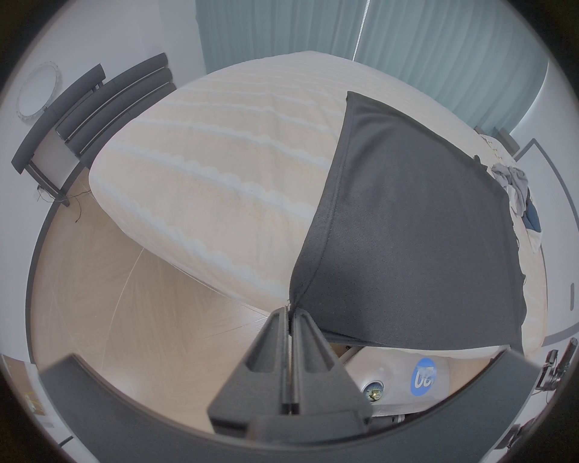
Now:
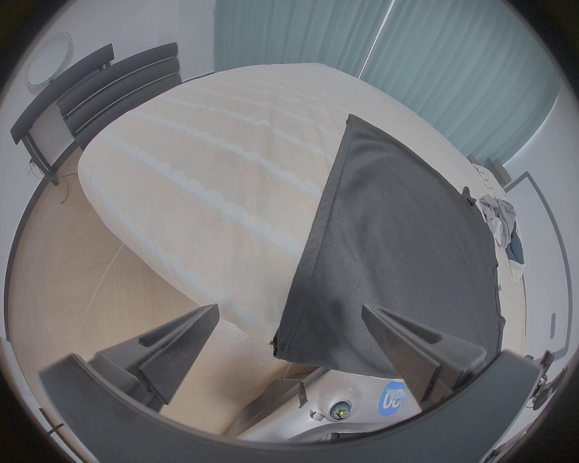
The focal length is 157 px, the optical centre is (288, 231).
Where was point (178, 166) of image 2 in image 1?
[191, 157]
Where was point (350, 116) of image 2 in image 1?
[349, 93]
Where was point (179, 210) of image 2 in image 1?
[197, 196]
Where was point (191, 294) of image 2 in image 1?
[216, 279]
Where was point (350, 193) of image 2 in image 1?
[362, 163]
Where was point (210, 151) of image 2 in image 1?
[220, 140]
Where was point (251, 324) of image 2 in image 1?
[280, 298]
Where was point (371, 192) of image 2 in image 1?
[383, 161]
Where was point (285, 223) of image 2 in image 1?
[303, 195]
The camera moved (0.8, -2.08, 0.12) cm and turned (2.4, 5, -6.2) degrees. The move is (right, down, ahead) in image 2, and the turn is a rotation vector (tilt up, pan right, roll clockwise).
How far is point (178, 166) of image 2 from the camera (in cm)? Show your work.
In image 1: (191, 157)
Lens distortion: too large to triangulate
Depth: about 15.9 cm
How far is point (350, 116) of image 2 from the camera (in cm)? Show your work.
In image 1: (349, 93)
Lens distortion: too large to triangulate
Depth: about 30.0 cm
